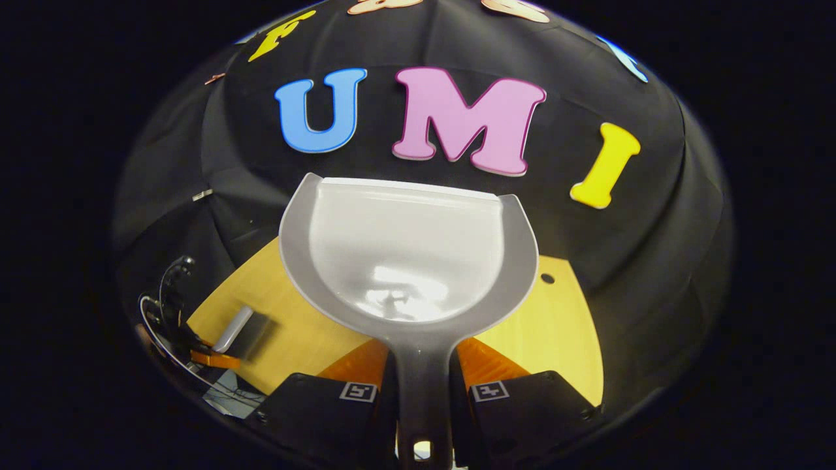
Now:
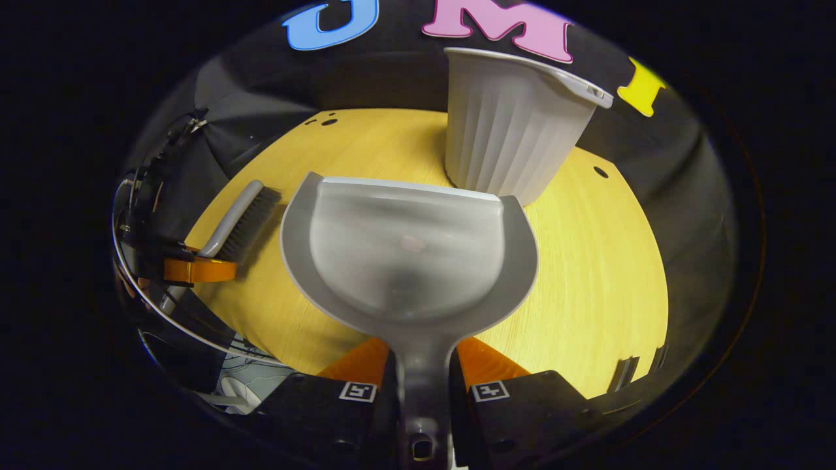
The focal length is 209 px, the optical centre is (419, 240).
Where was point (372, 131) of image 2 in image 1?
hidden
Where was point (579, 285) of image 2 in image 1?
hidden
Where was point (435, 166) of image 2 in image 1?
hidden
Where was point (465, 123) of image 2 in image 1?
hidden
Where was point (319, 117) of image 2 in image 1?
hidden
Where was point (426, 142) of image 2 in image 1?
hidden
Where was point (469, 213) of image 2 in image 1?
moved
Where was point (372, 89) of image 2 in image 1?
hidden
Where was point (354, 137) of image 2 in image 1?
hidden
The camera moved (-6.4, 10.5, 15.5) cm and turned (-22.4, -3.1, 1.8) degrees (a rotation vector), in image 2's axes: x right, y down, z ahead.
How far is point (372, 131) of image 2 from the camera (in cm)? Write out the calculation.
Same point in image 1: hidden, so can't triangulate
Depth ~ 43.1 cm
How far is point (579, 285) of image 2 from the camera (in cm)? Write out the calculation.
Same point in image 1: hidden, so can't triangulate
Depth ~ 22.4 cm
